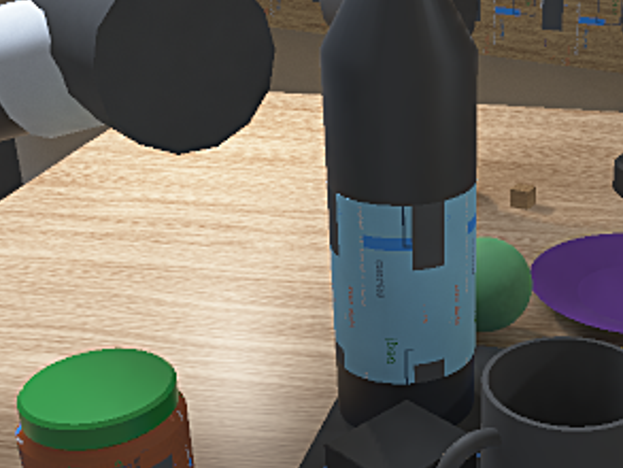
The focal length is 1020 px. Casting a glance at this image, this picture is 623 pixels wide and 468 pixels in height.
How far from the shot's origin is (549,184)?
1015mm

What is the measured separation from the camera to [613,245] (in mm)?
842

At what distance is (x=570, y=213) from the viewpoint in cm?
94.2

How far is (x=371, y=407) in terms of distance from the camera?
0.627 metres

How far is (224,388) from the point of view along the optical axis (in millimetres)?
704

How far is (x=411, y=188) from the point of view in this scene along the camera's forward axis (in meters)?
0.561

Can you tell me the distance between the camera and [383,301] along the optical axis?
1.942 feet
